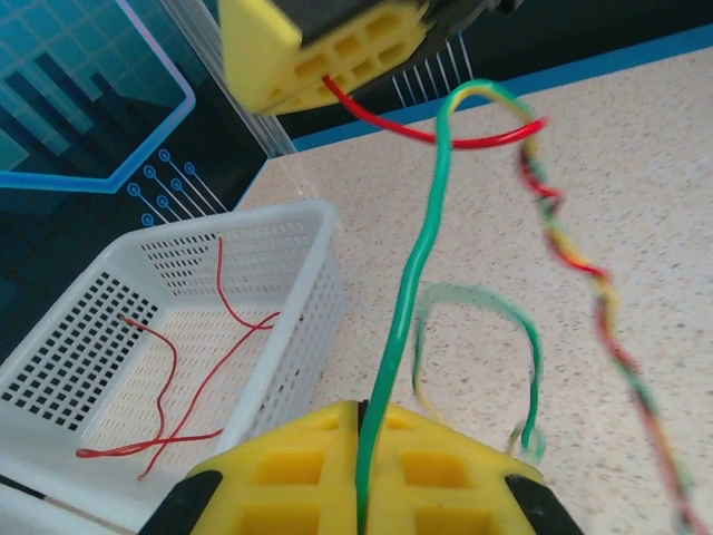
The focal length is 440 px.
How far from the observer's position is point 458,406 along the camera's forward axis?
30.9 centimetres

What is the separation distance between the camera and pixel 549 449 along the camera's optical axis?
264 millimetres

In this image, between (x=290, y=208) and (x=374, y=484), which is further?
(x=290, y=208)

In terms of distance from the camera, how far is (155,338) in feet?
1.734

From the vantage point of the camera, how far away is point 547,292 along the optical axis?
0.337 m

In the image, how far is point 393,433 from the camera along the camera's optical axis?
0.247 ft

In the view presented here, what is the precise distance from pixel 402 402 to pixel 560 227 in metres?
0.202

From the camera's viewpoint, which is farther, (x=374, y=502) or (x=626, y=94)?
(x=626, y=94)

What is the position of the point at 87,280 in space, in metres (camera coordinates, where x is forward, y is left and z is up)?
(0.498, 0.312, -0.016)

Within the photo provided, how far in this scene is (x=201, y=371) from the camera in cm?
44.9

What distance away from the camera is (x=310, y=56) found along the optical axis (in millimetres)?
123

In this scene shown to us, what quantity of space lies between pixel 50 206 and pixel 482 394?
1.633ft

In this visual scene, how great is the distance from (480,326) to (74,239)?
0.467 m

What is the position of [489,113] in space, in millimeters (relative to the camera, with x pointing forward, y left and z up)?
(544, -168, 193)

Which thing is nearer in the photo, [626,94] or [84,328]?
[626,94]

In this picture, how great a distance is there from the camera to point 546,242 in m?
0.371

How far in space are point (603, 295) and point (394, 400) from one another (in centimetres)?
17.3
